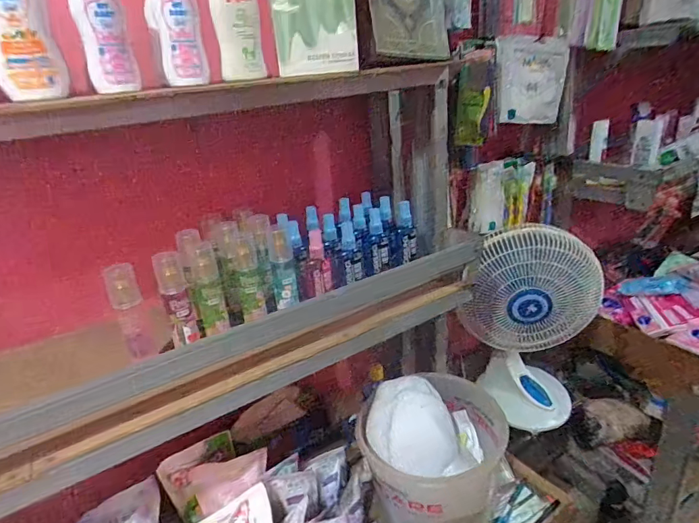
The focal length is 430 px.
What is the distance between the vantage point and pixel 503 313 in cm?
105.4

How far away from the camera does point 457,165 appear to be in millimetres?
972

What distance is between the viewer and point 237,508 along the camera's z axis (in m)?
0.741

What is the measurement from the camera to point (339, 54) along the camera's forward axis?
0.564 metres

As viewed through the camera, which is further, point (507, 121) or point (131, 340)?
point (507, 121)

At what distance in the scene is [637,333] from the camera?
1.231m

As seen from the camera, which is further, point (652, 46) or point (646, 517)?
point (646, 517)

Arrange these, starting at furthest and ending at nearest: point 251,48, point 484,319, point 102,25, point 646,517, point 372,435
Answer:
1. point 646,517
2. point 484,319
3. point 372,435
4. point 251,48
5. point 102,25

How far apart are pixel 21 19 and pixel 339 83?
14.15 inches

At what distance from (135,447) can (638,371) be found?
1465 millimetres

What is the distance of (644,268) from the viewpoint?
1451mm

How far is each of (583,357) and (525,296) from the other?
0.749m

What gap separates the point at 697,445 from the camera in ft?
4.848

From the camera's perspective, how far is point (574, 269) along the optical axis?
3.155 ft

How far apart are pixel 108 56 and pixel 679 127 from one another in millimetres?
1394

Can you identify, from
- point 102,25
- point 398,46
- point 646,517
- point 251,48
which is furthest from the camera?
point 646,517

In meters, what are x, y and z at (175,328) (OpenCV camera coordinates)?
(-0.235, 0.091, 0.582)

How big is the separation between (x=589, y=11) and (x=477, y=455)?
0.938 m

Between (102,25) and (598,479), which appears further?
(598,479)

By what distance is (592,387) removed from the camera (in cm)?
157.7

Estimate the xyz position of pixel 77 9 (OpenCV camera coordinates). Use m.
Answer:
(-0.276, -0.256, 0.437)

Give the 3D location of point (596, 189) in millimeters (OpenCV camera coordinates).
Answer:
(704, -207, 1225)

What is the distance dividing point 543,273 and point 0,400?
1.038m
